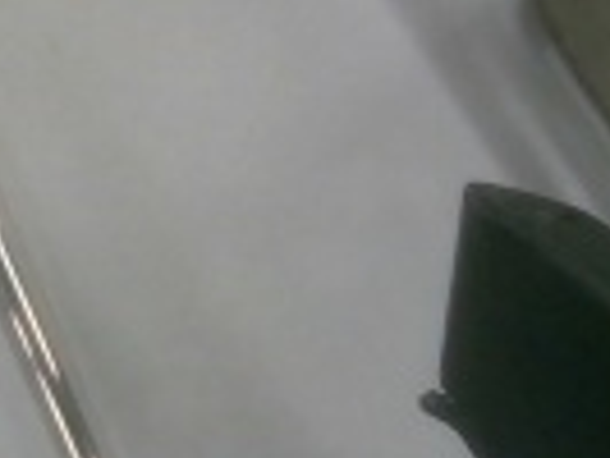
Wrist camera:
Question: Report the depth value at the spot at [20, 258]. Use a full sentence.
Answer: In this image, the depth of the spot at [20, 258] is roughly 17.0 cm.

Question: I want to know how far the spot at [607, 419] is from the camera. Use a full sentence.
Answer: Seen from the camera, the spot at [607, 419] lies at a depth of 8.4 cm.

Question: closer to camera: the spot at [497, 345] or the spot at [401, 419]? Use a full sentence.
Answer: Depth-wise, of the spot at [497, 345] and the spot at [401, 419], the nearer is the spot at [497, 345].

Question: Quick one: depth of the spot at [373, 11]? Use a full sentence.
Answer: The spot at [373, 11] sits 19.9 cm from the camera.

